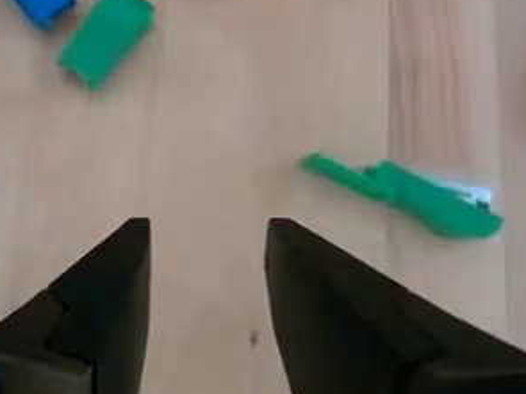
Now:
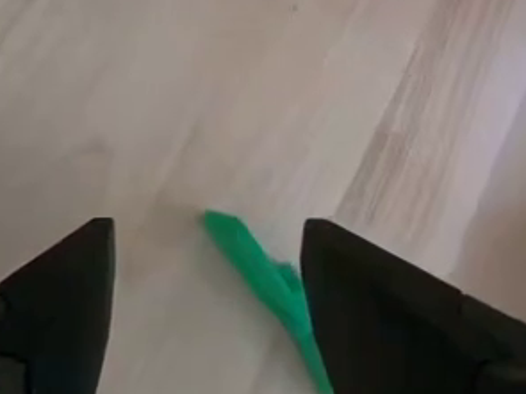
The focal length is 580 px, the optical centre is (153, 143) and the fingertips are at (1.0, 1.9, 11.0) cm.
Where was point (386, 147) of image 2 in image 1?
[402, 67]
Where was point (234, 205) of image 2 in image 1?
[319, 146]
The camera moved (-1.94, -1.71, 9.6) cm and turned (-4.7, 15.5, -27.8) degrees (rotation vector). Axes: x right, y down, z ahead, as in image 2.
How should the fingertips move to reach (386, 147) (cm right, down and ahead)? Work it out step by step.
In image 1: (402, 67)
Lens distortion: small
Corrected for the turn = (402, 67) rotated by (4.7, -15.5, 27.8) degrees = (255, 108)
Disparity in x = 255 - 386 = -131 px
Pixels from centre = 255 - 153 = 102 px
Depth = (focal length · move right - pixels from centre · move ahead) / disparity = (580 · (-1.94) - 102 · 9.6) / (-131) = (-1125.2 - 979.2) / (-131) = -2104.4 / (-131) = 16.1 cm
Right of the camera = (x - centre x) · depth / focal length = (386 - 153) · 16.1 / 580 = 6.5 cm
Down from the camera = (y - centre y) · depth / focal length = (147 - 143) · 16.1 / 580 = 0.1 cm
Offset = (right, down, depth) - fingertips = (6.5, 0.1, 16.1) - (1.0, 1.9, 11.0) = (5.5, -1.8, 5.1) cm
Would the fingertips close on that exact spot? no
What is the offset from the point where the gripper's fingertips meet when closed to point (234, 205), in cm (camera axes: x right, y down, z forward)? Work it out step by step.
In image 1: (319, 146)
Lens distortion: small
Corrected for the turn = (319, 146) rotated by (4.7, -15.5, 27.8) degrees = (155, 138)
Disparity in x = 155 - 234 = -79 px
Pixels from centre = 155 - 153 = 2 px
Depth = (focal length · move right - pixels from centre · move ahead) / disparity = (580 · (-1.94) - 2 · 9.6) / (-79) = (-1125.2 - 19.2) / (-79) = -1144.4 / (-79) = 14.5 cm
Right of the camera = (x - centre x) · depth / focal length = (234 - 153) · 14.5 / 580 = 2.0 cm
Down from the camera = (y - centre y) · depth / focal length = (205 - 143) · 14.5 / 580 = 1.6 cm
Offset = (right, down, depth) - fingertips = (2.0, 1.6, 14.5) - (1.0, 1.9, 11.0) = (1.0, -0.3, 3.5) cm
Would the fingertips close on that exact spot? no
